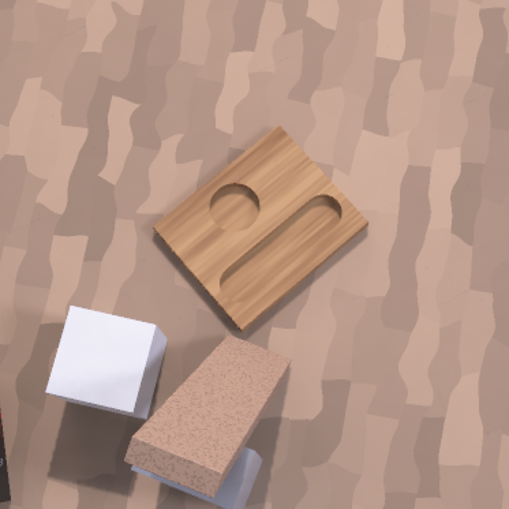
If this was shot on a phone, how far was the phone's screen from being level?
14°
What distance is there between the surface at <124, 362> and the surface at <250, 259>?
121 millimetres
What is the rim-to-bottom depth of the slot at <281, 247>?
8 millimetres
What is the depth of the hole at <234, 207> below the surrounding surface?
7 millimetres
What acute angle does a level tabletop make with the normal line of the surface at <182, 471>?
66°
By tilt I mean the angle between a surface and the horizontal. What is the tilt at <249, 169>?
0°
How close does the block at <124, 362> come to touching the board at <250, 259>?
42 millimetres
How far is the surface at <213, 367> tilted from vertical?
24°
